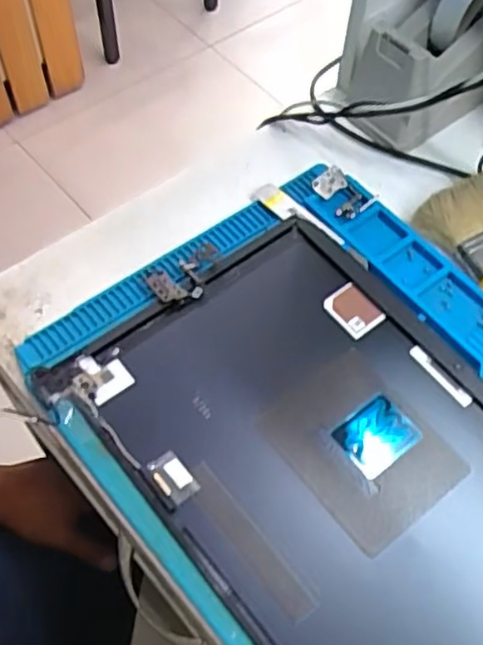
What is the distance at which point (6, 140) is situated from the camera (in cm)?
187.5

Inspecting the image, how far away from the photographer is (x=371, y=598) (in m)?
0.39

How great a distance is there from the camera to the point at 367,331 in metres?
0.49

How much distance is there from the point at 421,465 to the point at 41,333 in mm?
293

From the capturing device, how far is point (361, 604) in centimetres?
38.6

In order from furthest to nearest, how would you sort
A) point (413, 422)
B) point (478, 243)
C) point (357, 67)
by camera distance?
point (357, 67), point (478, 243), point (413, 422)

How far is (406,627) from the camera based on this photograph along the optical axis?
1.240 feet

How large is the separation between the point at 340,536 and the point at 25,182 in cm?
164.8

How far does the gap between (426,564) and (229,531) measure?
5.07 inches

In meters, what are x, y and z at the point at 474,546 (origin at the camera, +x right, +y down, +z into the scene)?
(0.151, 0.145, 0.403)

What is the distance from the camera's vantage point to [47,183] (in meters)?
1.84

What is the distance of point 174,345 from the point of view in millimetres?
486

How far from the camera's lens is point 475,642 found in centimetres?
37.2

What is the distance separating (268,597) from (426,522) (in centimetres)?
11.5

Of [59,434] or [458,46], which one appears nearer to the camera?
[59,434]

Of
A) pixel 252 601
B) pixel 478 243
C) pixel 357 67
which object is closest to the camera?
pixel 252 601

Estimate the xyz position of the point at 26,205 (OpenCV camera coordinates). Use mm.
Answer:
(-576, -307, 1794)

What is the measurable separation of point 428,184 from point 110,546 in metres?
0.47

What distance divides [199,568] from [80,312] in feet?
0.71

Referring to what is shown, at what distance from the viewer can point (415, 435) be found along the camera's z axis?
1.453 feet

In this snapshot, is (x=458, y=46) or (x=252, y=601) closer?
(x=252, y=601)

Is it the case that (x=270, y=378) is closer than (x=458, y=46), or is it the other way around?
(x=270, y=378)

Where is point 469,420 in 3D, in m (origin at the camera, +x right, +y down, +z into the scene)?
(0.162, 0.070, 0.451)
